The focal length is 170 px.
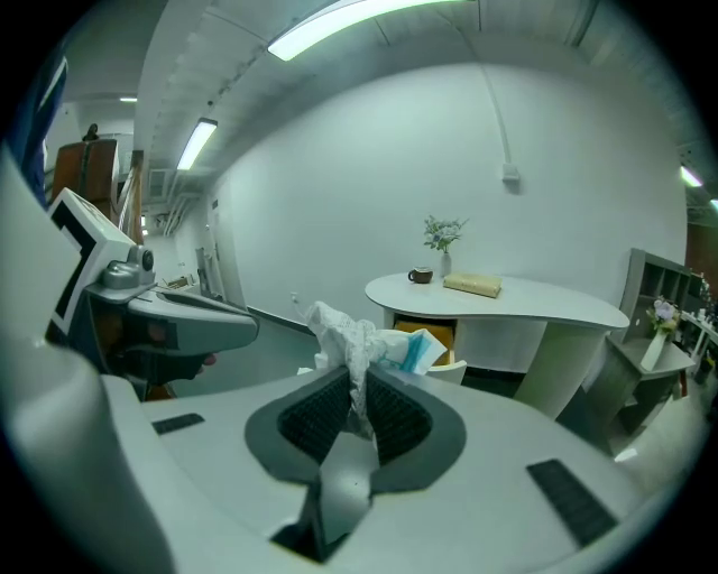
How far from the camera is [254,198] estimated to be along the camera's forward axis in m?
1.707

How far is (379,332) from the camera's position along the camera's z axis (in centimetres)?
11.5

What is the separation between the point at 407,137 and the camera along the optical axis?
855 mm

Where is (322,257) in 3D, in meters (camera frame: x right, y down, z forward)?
(-0.313, -0.245, 1.425)

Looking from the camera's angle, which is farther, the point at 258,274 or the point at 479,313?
the point at 258,274

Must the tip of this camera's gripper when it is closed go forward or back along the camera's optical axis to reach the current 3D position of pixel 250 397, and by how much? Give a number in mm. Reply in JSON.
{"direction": "back", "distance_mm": 48}

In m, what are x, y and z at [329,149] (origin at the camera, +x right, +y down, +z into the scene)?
(-0.235, -1.075, 1.117)

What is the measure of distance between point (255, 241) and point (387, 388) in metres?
2.296

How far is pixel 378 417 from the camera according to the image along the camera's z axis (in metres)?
0.088

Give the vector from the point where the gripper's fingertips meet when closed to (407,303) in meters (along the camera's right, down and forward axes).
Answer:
(0.177, 0.008, 0.473)

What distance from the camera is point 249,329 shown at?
0.136 metres

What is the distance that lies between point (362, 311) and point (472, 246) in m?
0.925

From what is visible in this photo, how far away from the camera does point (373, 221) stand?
1.132 m

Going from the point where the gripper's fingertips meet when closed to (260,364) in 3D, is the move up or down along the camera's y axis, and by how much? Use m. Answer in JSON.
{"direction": "down", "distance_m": 0.670}

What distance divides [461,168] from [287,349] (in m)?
2.011

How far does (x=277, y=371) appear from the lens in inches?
50.33

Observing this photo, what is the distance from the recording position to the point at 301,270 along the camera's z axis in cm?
159.6

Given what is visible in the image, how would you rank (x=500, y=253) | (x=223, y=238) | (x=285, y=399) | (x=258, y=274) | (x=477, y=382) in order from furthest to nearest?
(x=223, y=238)
(x=258, y=274)
(x=477, y=382)
(x=500, y=253)
(x=285, y=399)

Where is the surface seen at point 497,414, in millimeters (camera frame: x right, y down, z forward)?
(51, 47, 43)

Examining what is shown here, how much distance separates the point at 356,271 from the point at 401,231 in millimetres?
457

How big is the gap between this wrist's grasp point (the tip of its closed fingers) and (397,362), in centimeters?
3.3

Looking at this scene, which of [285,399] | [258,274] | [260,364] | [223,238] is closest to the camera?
[285,399]

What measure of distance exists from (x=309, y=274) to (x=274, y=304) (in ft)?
2.703

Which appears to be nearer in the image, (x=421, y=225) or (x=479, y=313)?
(x=479, y=313)

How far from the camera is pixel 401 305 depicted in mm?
566
